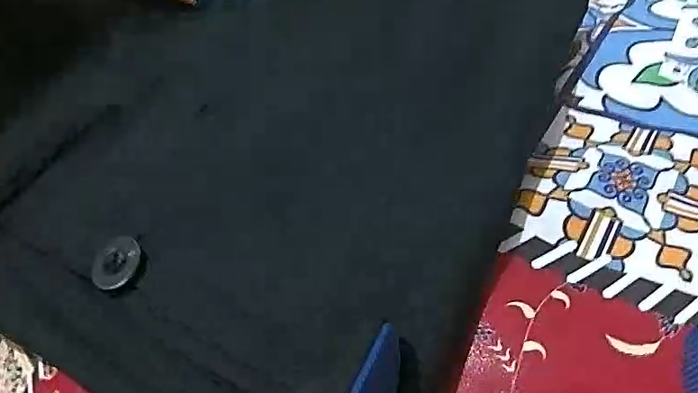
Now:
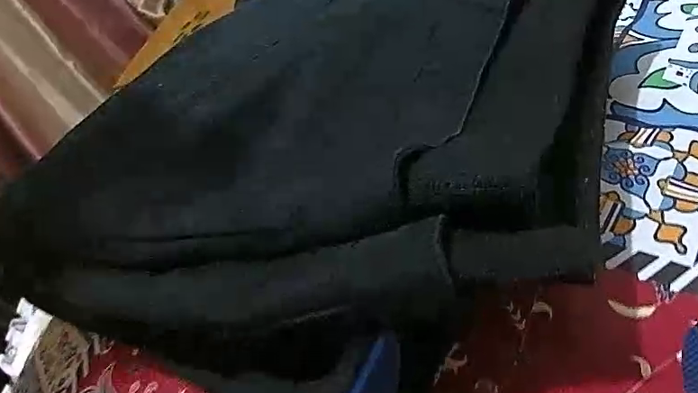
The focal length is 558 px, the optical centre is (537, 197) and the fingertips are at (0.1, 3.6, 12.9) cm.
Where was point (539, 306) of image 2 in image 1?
[530, 344]
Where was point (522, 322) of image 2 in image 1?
[513, 363]
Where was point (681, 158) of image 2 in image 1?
[682, 169]
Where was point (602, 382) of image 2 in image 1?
out of view
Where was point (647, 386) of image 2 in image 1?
out of view
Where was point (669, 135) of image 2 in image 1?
[668, 141]
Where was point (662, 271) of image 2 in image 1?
[666, 301]
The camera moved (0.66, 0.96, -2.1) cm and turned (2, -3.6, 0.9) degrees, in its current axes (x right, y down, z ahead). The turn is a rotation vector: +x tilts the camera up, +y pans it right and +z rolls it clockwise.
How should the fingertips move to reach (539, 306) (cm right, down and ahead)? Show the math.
Match in image 1: (530, 344)
Lens distortion: small
With the camera's turn undone = (530, 344) rotated by (-2, 3.6, -0.9) degrees = (568, 365)
Parallax in y = 365 − 306 = 59 px
Pixels from centre = 365 − 197 = 168 px
Depth = (focal length × move down − pixels from centre × move ahead) / parallax = (558 × 0.96 − 168 × (-2.1)) / 59 = (535.68 − (-352.8)) / 59 = 888.48 / 59 = 15.1 cm
Right of the camera = (x − centre x) × depth / focal length = (539 − 537) × 15.1 / 558 = 0.1 cm
Down from the camera = (y − centre y) × depth / focal length = (306 − 197) × 15.1 / 558 = 2.9 cm
Offset = (right, down, depth) − fingertips = (0.1, 2.9, 15.1) − (0.1, 3.6, 12.9) = (0.0, -0.7, 2.2) cm
Between the fingers? no
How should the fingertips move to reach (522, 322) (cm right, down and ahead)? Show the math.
Match in image 1: (513, 363)
Lens distortion: small
With the camera's turn undone = (513, 363) rotated by (-2, 3.6, -0.9) degrees = (551, 384)
Parallax in y = 384 − 322 = 62 px
Pixels from centre = 384 − 197 = 187 px
Depth = (focal length × move down − pixels from centre × move ahead) / parallax = (558 × 0.96 − 187 × (-2.1)) / 62 = (535.68 − (-392.7)) / 62 = 928.38 / 62 = 15.0 cm
Right of the camera = (x − centre x) × depth / focal length = (522 − 537) × 15.0 / 558 = -0.4 cm
Down from the camera = (y − centre y) × depth / focal length = (322 − 197) × 15.0 / 558 = 3.4 cm
Offset = (right, down, depth) − fingertips = (-0.4, 3.4, 15.0) − (0.1, 3.6, 12.9) = (-0.5, -0.2, 2.1) cm
Between the fingers? no
